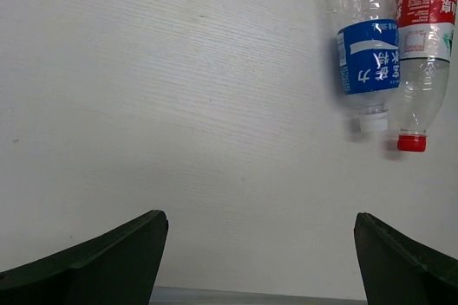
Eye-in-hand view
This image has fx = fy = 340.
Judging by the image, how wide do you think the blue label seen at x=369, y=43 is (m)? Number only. 0.058
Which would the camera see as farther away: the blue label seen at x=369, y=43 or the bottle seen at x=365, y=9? bottle
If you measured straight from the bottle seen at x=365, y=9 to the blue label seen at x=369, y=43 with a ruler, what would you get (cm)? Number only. 8.6
